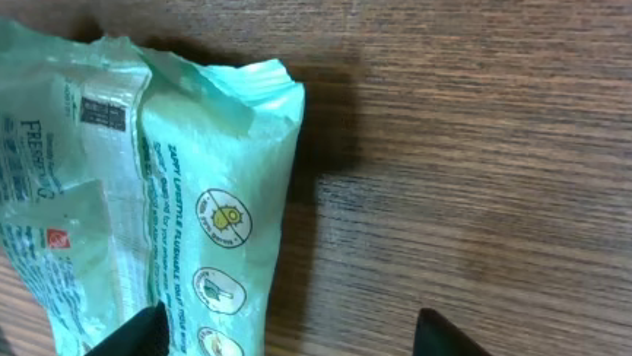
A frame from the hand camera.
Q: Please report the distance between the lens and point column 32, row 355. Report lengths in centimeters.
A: 20.9 centimeters or so.
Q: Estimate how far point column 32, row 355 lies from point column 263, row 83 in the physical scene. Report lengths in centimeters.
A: About 19.6 centimeters apart.
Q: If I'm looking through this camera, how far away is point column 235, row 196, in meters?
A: Close to 0.090 meters.
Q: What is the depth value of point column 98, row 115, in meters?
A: Roughly 0.089 meters.
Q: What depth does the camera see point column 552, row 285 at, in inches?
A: Its depth is about 3.9 inches.
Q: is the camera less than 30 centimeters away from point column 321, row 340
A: Yes.
